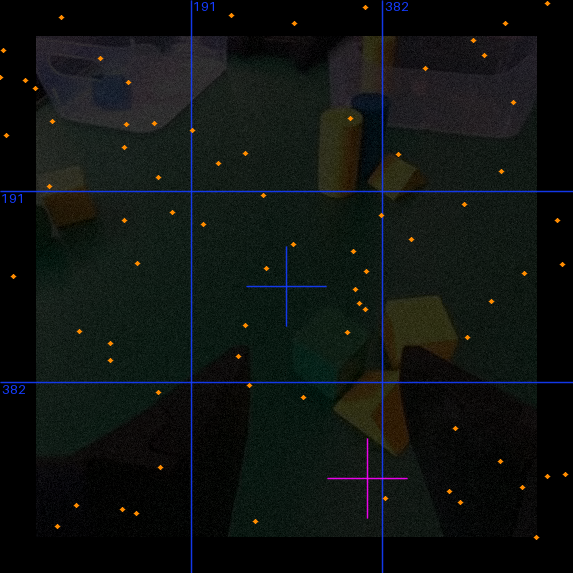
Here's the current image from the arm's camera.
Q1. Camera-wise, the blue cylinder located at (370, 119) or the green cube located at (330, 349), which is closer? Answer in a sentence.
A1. Of the blue cylinder located at (370, 119) and the green cube located at (330, 349), the one in front from the camera's view is the green cube.

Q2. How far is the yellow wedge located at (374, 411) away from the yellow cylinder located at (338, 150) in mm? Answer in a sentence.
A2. Between the yellow wedge located at (374, 411) and the yellow cylinder located at (338, 150), the distance is 195 mm.

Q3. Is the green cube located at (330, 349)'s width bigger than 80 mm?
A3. No

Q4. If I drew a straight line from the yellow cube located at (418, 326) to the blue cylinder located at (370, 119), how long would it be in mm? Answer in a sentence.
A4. The straight-line distance between the yellow cube located at (418, 326) and the blue cylinder located at (370, 119) is 179 mm.

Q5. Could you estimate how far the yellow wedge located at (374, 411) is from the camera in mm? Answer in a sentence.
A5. The yellow wedge located at (374, 411) appears at a camera distance of 214 mm.

